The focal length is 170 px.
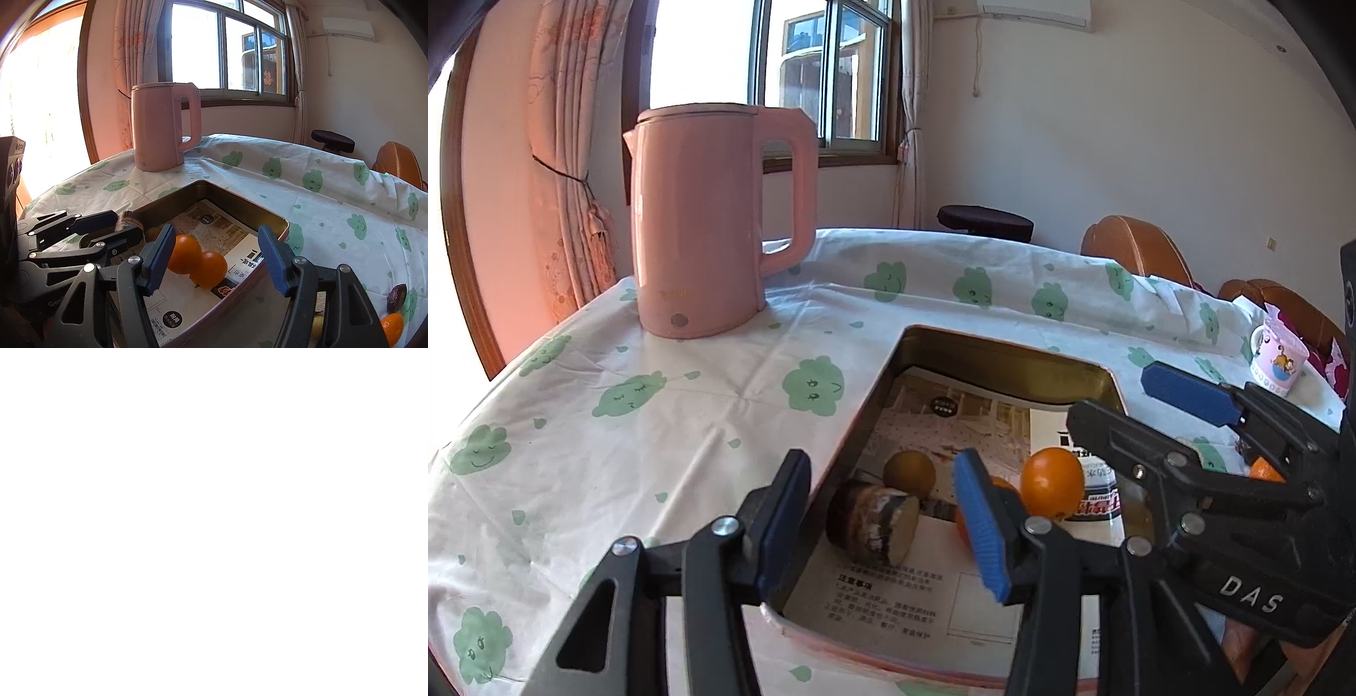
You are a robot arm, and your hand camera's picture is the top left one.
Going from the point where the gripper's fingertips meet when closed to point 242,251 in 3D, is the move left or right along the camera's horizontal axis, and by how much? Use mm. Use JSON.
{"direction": "right", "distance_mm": 31}

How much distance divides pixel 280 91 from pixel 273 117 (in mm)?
492

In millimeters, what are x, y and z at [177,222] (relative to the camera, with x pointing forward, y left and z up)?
(232, 55, -56)

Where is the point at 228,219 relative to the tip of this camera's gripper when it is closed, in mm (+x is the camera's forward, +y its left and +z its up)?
(104, -17, -14)

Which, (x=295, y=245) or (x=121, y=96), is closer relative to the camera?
(x=295, y=245)

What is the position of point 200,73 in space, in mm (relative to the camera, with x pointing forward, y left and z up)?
(1142, 129, 928)

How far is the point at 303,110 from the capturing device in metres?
1.833

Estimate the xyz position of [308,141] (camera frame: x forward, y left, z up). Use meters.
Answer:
(2.049, -1.334, 0.624)

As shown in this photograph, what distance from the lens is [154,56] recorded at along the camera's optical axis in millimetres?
770

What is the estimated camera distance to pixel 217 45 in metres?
1.087

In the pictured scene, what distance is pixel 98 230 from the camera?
0.462ft

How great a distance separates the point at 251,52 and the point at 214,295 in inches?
78.59

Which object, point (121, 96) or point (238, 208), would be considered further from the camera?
point (121, 96)

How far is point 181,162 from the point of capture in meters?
0.428

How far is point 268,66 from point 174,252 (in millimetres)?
2173

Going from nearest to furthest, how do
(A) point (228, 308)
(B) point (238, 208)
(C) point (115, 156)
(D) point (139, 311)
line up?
1. (D) point (139, 311)
2. (A) point (228, 308)
3. (B) point (238, 208)
4. (C) point (115, 156)

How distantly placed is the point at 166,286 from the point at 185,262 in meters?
0.053

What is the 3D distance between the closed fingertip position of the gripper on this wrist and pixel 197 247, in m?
0.027

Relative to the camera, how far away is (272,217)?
0.180 metres

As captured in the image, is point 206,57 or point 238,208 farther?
point 206,57

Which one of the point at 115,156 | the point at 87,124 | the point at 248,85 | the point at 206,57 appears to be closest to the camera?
the point at 115,156

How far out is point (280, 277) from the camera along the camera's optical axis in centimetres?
7.0

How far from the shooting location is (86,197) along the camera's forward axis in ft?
0.922

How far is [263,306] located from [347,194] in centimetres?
27.0

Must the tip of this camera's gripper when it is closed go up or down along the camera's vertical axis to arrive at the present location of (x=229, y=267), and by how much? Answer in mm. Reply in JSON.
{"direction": "down", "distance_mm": 55}

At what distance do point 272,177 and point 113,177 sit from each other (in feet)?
1.241

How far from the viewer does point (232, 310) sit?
0.397 feet
